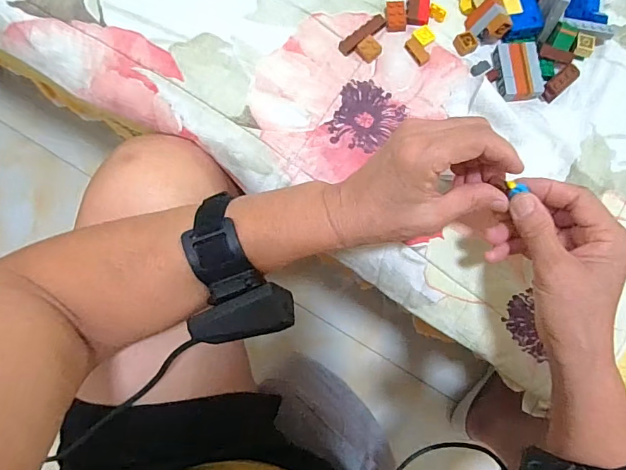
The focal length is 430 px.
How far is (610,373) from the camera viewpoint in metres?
0.253

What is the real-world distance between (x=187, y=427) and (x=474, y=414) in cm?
48.9

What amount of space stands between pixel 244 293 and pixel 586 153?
317 mm

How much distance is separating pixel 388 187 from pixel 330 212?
0.153 feet

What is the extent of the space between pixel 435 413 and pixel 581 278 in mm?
613

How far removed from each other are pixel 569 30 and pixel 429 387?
0.646m

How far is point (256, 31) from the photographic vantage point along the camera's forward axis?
398 millimetres

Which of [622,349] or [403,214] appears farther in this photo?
[622,349]

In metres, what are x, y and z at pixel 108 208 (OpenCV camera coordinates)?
(-0.153, -0.019, 0.365)

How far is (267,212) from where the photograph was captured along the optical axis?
0.308 metres

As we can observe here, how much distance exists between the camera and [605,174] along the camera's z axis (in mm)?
351

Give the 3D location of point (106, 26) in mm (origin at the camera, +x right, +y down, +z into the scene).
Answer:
(-171, -177, 410)

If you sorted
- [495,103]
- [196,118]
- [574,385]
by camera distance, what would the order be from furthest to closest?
[196,118]
[495,103]
[574,385]

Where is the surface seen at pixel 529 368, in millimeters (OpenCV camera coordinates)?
(194, 119, 355)

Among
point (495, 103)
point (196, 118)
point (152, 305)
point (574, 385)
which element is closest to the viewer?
point (574, 385)

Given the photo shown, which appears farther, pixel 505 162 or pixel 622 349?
pixel 622 349

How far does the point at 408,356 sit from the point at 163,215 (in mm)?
625

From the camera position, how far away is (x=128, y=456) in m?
0.406

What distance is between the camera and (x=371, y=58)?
0.384 m

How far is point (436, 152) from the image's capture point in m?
0.256

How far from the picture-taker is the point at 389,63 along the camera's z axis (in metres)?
0.385

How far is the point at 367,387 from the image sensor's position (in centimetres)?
80.0

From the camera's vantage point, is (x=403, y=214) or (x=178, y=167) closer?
(x=403, y=214)
